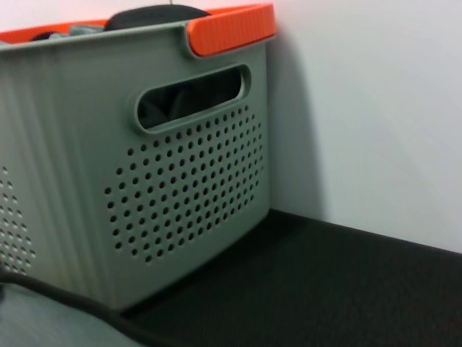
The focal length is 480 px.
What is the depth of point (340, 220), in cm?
43.0
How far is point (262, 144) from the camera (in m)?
0.418
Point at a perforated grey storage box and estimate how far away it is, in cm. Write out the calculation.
Pixel: (98, 205)
Endpoints: (113, 32), (120, 308)
Span in the image = √((120 − 113)² + (308 − 32)²) = 276 px
Actual span ≈ 18.1 cm
Depth = focal length × actual span ÷ span in the image = 480 × 18.1 ÷ 276 = 31.5 cm
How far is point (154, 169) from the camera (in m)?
0.322
